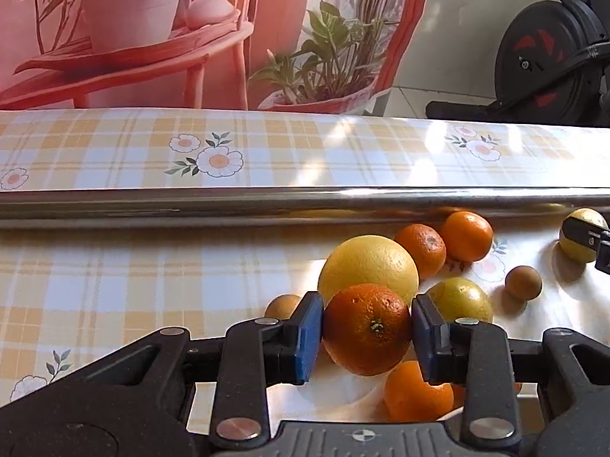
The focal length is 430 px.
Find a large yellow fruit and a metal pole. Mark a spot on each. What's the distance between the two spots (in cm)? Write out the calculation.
Large yellow fruit: pixel (367, 259), depth ≈ 23.1 cm
Metal pole: pixel (128, 207), depth ≈ 24.6 cm
Gap across the image ≈ 15.5 cm
Depth gap = 24.6 - 23.1 = 1.5 cm
Distance = √(gap across the image² + depth gap²) = √(15.5² + 1.5²) = 15.6 cm
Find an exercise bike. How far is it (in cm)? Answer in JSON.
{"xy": [562, 51], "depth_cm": 111.1}
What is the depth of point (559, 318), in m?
0.29
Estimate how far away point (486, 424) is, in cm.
6.1
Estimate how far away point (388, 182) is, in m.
0.36
